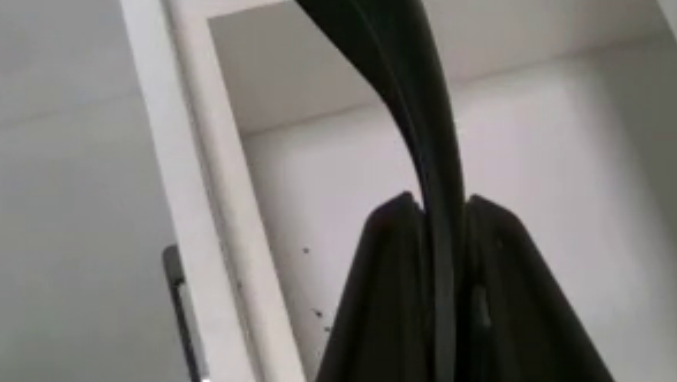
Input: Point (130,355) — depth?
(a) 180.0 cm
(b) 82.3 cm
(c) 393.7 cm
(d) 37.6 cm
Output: b
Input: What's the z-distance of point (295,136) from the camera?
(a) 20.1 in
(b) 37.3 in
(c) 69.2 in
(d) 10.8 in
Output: a
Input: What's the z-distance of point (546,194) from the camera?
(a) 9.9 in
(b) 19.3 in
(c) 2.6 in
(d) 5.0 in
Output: b
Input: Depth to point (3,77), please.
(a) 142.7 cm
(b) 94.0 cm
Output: b
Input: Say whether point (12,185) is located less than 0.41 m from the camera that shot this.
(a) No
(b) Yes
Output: a
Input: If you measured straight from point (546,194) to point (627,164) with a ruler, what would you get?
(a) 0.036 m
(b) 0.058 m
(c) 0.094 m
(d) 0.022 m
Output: b
